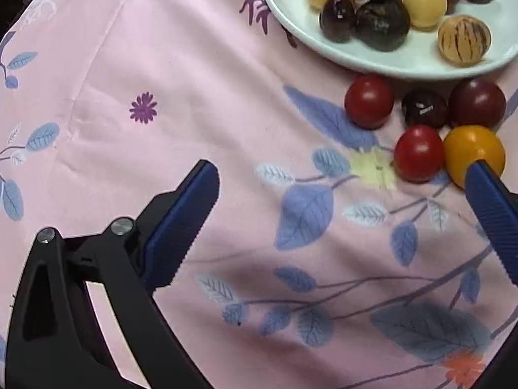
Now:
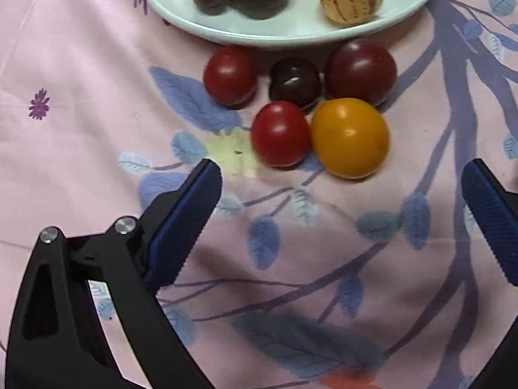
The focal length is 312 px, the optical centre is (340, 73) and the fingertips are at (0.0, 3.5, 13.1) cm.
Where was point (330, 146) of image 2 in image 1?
[464, 164]
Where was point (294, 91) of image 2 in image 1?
[427, 118]
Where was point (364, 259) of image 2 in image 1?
[482, 257]
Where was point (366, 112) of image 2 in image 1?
[490, 138]
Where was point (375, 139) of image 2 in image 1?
[498, 159]
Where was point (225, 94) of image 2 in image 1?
[365, 116]
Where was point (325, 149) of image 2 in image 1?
[458, 166]
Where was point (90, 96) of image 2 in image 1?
[212, 106]
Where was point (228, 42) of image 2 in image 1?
[368, 71]
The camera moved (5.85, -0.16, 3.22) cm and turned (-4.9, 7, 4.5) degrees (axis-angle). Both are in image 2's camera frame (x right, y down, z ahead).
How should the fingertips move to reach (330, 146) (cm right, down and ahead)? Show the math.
Match in image 1: (464, 164)
Lens distortion: too large to triangulate
Depth by eye ≈ 13.9 cm
Right of the camera = (x - centre x) · depth / focal length = (330 - 340) · 13.9 / 312 = -0.4 cm
Down from the camera = (y - centre y) · depth / focal length = (146 - 73) · 13.9 / 312 = 3.3 cm
Offset = (right, down, depth) - fingertips = (-0.4, 3.3, 13.9) - (0.0, 3.5, 13.1) = (-0.4, -0.2, 0.8) cm
Between the fingers? maybe
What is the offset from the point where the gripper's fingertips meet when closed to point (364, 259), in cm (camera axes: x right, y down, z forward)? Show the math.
Match in image 1: (482, 257)
Lens distortion: too large to triangulate
Depth by eye ≈ 12.7 cm
Right of the camera ≈ 1.1 cm
Down from the camera ≈ 8.7 cm
Offset = (right, down, depth) - fingertips = (1.1, 8.7, 12.7) - (0.0, 3.5, 13.1) = (1.1, 5.2, -0.4) cm
Between the fingers? no
